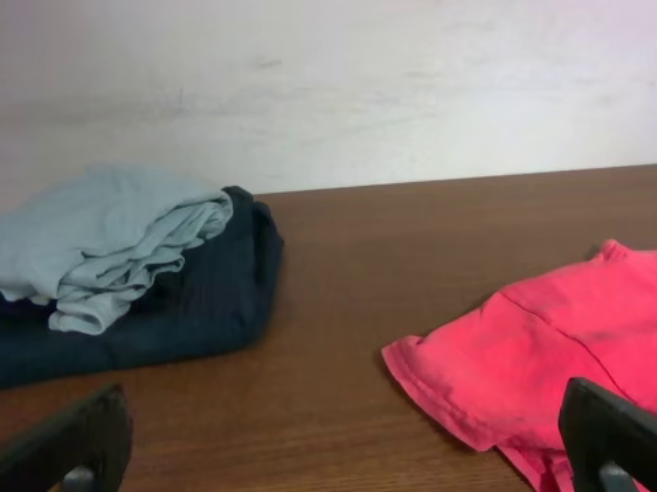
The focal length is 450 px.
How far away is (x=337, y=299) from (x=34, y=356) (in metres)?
0.233

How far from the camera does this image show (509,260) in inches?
17.20

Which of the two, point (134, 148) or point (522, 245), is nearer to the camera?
point (522, 245)

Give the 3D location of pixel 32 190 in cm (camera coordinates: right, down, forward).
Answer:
(-39.5, -7.4, 60.8)

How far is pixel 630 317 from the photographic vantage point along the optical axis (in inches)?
12.99

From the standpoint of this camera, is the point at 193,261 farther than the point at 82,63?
No

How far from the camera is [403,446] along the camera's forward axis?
0.887ft

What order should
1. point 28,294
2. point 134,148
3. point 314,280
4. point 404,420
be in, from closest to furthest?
point 404,420 < point 28,294 < point 314,280 < point 134,148

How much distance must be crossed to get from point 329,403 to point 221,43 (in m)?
0.431

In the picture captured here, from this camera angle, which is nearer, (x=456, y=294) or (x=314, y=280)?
(x=456, y=294)

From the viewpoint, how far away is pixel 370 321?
374 mm

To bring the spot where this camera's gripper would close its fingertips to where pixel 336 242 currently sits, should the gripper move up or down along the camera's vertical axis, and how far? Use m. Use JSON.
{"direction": "up", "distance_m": 0.038}

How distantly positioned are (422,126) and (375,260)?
0.751 feet

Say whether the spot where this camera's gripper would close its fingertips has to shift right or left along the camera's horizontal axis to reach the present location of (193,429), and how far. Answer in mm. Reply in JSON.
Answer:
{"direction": "left", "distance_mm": 92}

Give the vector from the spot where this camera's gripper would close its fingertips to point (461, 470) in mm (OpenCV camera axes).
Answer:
(74, 97, 158)

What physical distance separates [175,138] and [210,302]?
314 millimetres

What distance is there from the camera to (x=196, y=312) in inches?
13.35

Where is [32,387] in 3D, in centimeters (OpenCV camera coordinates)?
(-21.8, 10.5, 33.5)

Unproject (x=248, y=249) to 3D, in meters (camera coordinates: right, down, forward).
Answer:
(-0.075, 0.003, 0.426)

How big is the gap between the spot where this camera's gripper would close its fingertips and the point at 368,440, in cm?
20.3

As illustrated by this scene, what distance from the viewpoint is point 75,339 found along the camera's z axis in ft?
1.046

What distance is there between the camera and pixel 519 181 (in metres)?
0.600

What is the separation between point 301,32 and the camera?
52.3cm

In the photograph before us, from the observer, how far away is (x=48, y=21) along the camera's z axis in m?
0.508

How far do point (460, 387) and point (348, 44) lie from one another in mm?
421

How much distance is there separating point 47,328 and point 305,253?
240 mm

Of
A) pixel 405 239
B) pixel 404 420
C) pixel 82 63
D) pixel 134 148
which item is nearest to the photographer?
pixel 404 420
